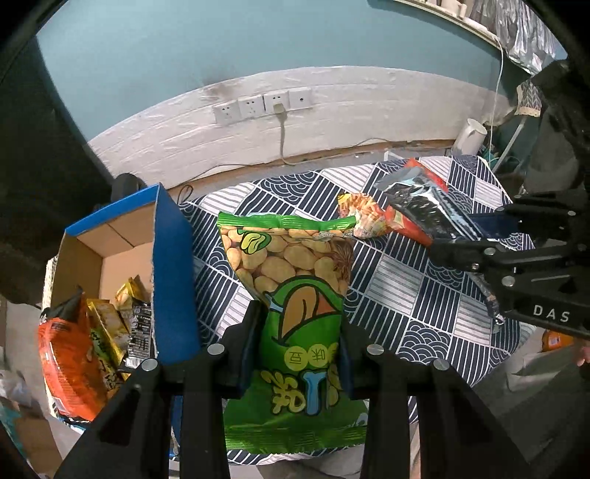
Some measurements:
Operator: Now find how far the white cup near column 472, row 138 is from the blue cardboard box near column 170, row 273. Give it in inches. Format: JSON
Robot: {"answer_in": 47}
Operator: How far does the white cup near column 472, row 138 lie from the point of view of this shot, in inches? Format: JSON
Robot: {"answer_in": 28}
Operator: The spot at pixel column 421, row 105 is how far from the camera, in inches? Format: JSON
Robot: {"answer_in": 28}
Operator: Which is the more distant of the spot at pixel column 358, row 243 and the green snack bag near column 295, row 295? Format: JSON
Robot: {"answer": "spot at pixel column 358, row 243"}
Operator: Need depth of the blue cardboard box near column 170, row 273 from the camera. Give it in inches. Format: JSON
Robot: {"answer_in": 9}
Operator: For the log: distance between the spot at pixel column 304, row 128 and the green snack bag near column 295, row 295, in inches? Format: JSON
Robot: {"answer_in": 32}
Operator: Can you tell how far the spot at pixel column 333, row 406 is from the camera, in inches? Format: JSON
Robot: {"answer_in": 3}
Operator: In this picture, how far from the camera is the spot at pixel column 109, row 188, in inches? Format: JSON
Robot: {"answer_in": 25}
